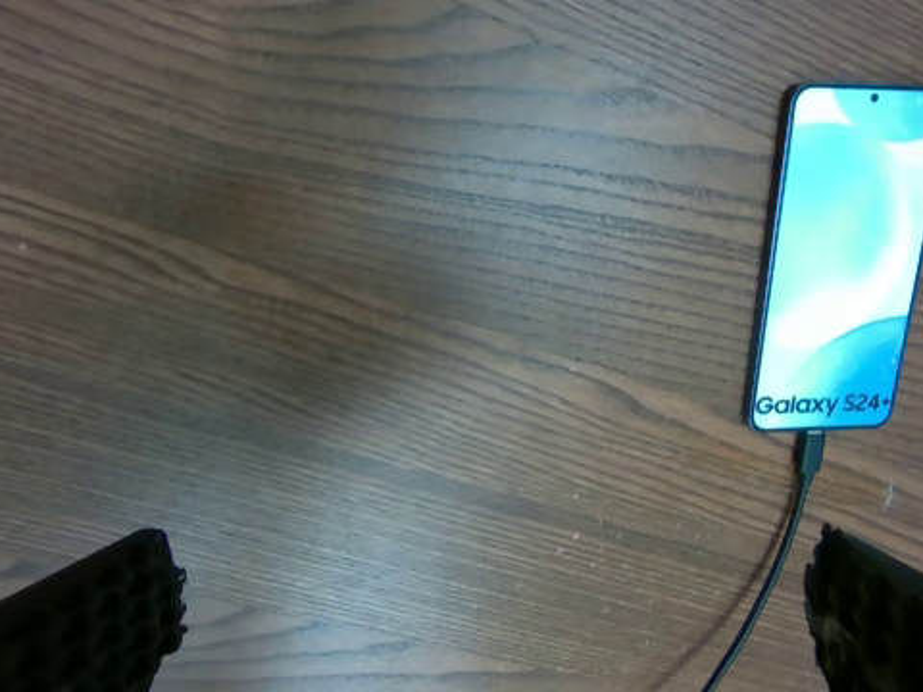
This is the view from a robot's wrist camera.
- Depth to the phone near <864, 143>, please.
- Approximately 270 millimetres.
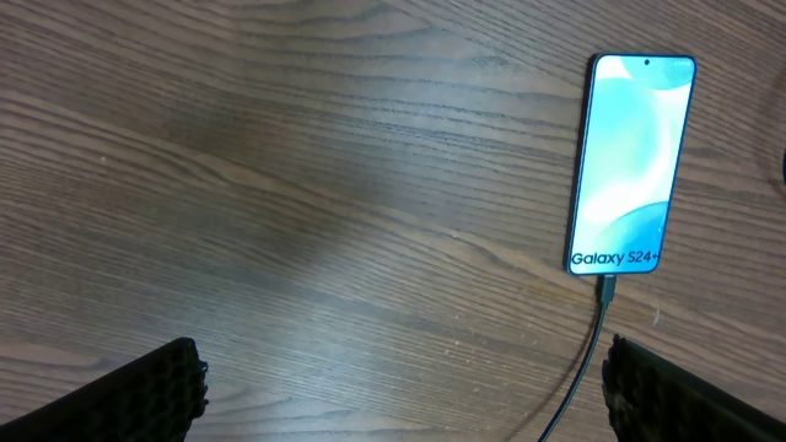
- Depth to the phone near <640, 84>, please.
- Approximately 269 millimetres.
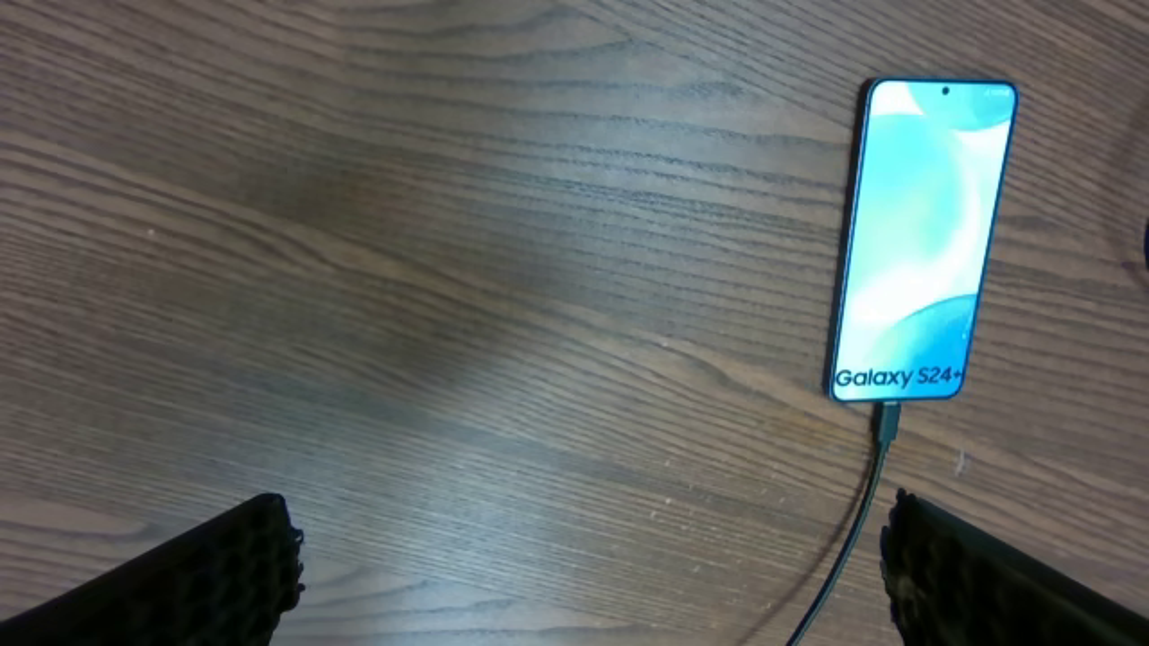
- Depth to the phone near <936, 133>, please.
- Approximately 270 millimetres.
